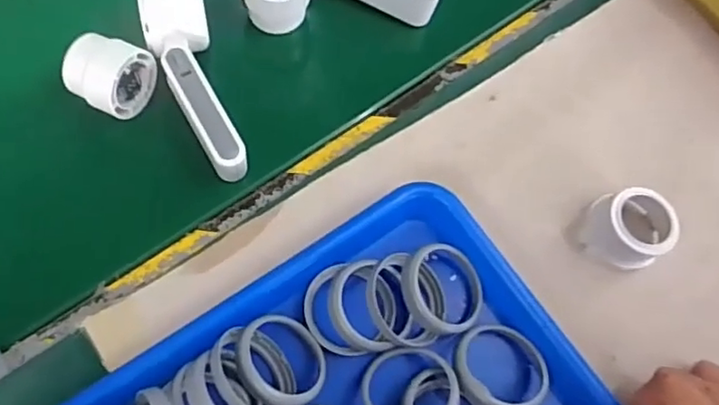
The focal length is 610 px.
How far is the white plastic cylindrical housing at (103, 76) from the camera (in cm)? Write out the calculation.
Edge pixels: (65, 53), (152, 94)
Physical size: about 7.2 cm
Size in pixels = sqrt((152 - 65)^2 + (94 - 53)^2) = 96 px
Depth = focal length * physical size / size in pixels = 610 * 7.2 / 96 = 45.8 cm
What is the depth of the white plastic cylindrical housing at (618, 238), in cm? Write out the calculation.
Edge pixels: (577, 232), (679, 232)
Physical size: about 7.0 cm
Size in pixels = 679 - 577 = 102 px
Depth = focal length * physical size / size in pixels = 610 * 7.0 / 102 = 41.9 cm
